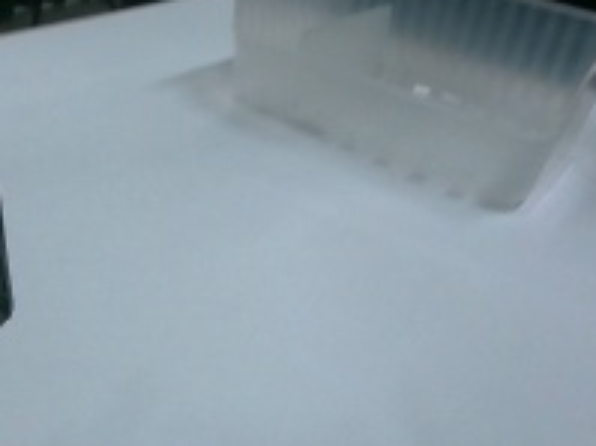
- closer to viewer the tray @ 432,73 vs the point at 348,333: The point at 348,333.
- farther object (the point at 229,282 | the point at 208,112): The point at 208,112.
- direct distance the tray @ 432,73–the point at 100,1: 2427 millimetres.
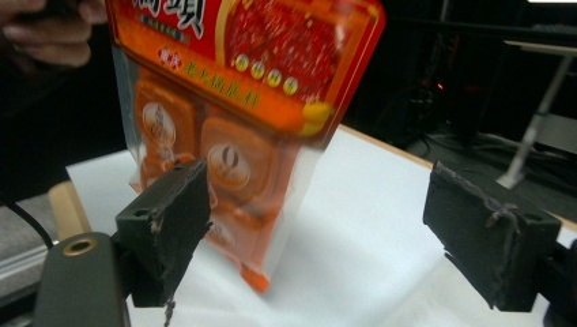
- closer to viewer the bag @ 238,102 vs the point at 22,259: The bag @ 238,102.
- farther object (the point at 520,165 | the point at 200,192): The point at 520,165.
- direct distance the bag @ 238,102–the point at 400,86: 1609 millimetres.
